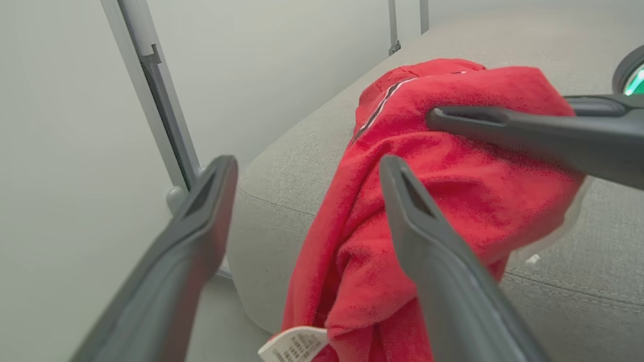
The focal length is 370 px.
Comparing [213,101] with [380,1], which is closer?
[213,101]

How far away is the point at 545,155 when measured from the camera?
0.139 meters

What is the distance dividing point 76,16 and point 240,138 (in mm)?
410

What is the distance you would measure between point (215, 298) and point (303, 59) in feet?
2.095

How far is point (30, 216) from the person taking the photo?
0.515 meters

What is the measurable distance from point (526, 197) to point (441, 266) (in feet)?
0.276

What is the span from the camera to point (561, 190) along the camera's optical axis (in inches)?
5.43

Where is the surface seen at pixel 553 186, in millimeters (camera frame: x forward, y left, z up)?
(138, -86, -2)

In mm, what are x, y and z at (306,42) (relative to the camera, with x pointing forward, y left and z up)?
(1002, 41, 385)

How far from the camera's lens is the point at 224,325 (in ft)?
2.424

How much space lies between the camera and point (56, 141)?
52.6cm

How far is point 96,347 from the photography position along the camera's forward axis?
0.059 m

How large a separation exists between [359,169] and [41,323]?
63.0cm

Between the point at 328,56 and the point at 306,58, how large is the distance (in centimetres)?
12.4

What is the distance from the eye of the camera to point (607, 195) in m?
0.333

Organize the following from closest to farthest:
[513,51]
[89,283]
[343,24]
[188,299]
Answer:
1. [188,299]
2. [89,283]
3. [513,51]
4. [343,24]

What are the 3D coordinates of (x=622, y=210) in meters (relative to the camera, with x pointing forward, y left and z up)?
(0.320, -0.260, -0.026)

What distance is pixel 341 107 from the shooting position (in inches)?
24.30

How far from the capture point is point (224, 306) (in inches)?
30.53

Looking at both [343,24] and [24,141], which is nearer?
[24,141]

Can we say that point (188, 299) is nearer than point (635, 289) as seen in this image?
Yes

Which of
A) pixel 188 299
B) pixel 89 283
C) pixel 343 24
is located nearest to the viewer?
pixel 188 299

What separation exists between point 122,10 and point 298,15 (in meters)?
0.486
